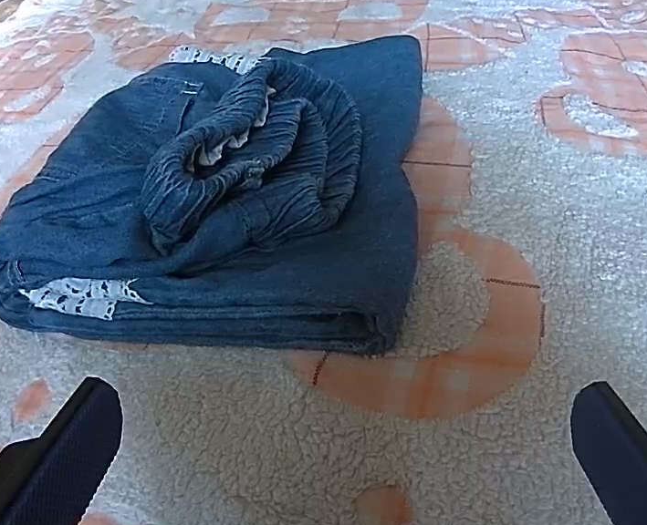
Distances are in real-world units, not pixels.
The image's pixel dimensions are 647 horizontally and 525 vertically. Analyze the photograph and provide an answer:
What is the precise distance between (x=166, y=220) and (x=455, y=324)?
115 mm

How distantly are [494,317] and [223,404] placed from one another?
0.339ft

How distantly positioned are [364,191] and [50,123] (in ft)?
0.931

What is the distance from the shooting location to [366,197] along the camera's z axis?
0.234 m

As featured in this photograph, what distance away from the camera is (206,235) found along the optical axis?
211 mm

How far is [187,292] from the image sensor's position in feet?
0.676

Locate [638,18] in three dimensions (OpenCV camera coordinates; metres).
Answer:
(0.268, -0.206, 0.390)

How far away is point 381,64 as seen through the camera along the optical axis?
31.8 centimetres

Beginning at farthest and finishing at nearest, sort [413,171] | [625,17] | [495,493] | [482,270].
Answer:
[625,17], [413,171], [482,270], [495,493]

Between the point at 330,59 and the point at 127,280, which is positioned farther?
the point at 330,59

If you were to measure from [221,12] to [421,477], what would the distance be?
0.488 metres

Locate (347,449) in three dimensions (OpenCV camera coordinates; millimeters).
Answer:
(7, 60, 172)

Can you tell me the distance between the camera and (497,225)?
237 millimetres

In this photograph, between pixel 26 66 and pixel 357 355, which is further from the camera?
pixel 26 66

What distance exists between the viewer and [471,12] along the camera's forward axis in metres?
0.424

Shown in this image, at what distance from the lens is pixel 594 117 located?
0.945ft

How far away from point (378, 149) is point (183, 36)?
0.995 ft

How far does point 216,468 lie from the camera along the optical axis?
0.567 ft

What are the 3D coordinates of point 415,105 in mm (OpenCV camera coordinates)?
(49, -84, 289)

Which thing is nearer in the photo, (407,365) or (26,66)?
(407,365)

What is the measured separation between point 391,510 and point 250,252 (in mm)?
112

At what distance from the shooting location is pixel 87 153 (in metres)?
0.248

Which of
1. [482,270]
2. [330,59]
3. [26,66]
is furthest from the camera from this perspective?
[26,66]
